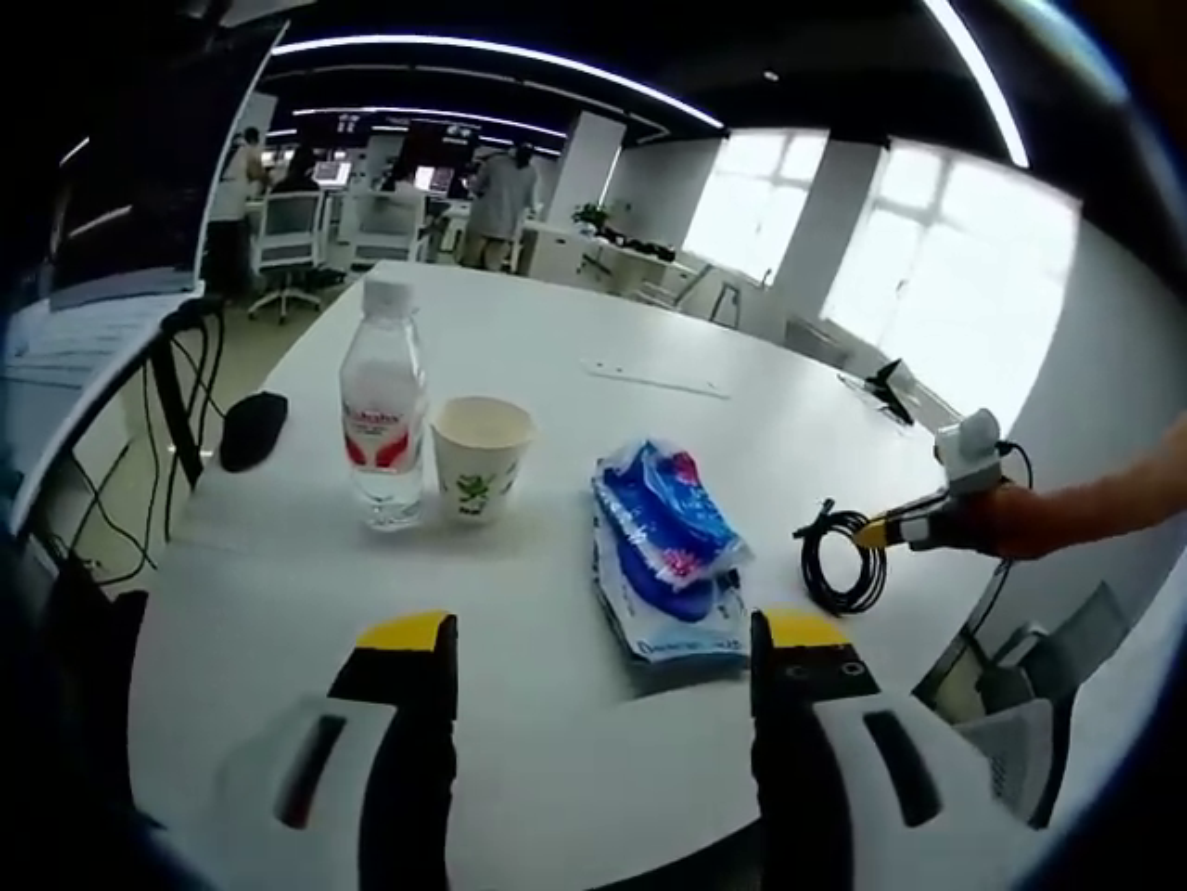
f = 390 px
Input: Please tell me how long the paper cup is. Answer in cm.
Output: 9.6 centimetres
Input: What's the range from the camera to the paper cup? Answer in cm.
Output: 25.2 centimetres
